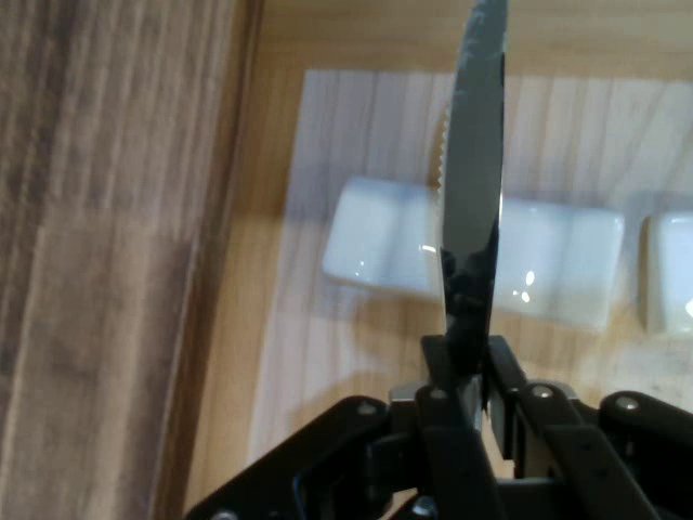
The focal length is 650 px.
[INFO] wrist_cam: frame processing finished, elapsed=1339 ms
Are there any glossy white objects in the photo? Yes, there are.
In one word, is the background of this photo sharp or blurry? Blurry
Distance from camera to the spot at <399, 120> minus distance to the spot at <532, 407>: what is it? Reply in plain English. By about 0.147 m.
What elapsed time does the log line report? The log line reports an elapsed time of 1339 ms.
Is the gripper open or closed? The gripper is closed around a knife.
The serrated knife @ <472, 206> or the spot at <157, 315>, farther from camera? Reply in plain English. The more distant is the spot at <157, 315>.
